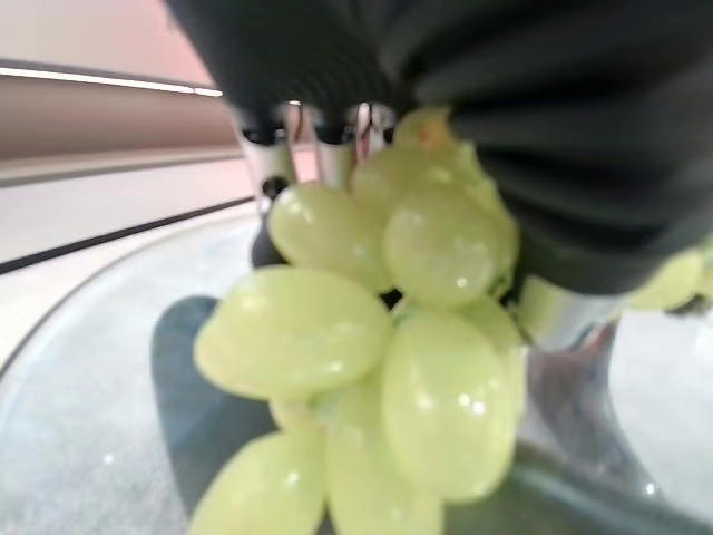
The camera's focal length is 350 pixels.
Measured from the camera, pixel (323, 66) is 0.071 m away.
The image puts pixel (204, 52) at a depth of 0.070 m.
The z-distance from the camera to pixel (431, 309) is 0.077 m.
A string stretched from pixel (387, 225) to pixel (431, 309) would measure 0.022 m.
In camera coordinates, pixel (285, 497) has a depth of 0.075 m.
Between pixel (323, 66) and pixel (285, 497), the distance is 0.090 m.
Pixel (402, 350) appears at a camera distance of 0.072 m.
